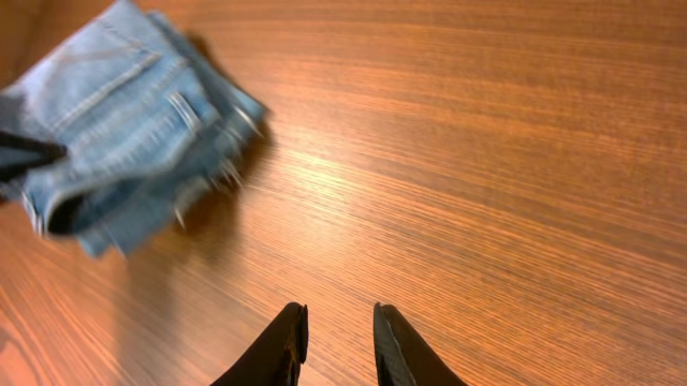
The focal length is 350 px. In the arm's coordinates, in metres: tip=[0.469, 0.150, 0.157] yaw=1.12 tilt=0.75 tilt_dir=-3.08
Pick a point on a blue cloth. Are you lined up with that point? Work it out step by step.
Blue cloth: pixel (125, 97)
Where the gripper would land, going straight down: (442, 286)
Offset right in the picture ≈ -0.277 m
Offset up in the picture ≈ 0.170 m
Picture right, in the arm's axes = (cos(yaw), sin(yaw)) = (cos(1.12), sin(1.12)) = (0.436, 0.900)
Picture up, in the arm's axes = (-sin(yaw), cos(yaw)) = (-0.900, 0.436)
Move = offset right · picture right + offset up · picture up = -0.277 · (0.436, 0.900) + 0.170 · (-0.900, 0.436) = (-0.274, -0.175) m
New position = tip + move = (0.469, 0.150) + (-0.274, -0.175) = (0.195, -0.025) m
Distance to move = √((-0.274)² + (-0.175)²) = 0.325 m
Lined up (within 0.02 m)? 0.325 ≥ 0.02, so no
